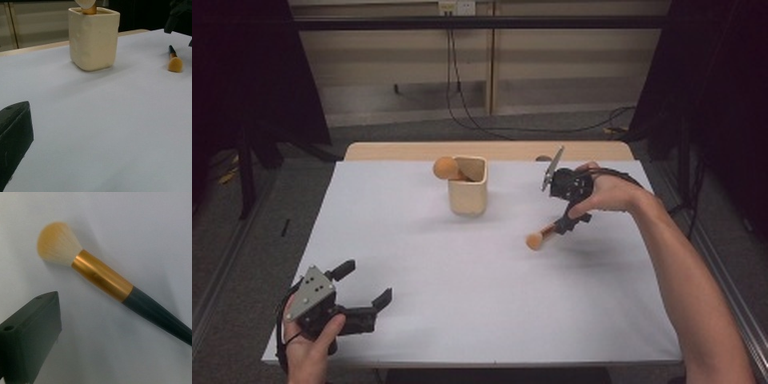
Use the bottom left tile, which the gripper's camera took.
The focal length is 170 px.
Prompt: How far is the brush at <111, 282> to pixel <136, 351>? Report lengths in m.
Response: 0.068

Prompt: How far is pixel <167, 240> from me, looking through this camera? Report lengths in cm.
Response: 13.7

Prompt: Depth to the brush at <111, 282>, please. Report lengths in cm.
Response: 12.8

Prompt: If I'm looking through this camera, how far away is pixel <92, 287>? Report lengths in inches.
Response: 5.7

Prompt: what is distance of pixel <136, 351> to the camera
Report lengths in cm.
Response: 14.9

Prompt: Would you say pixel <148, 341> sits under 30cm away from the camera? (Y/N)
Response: Y

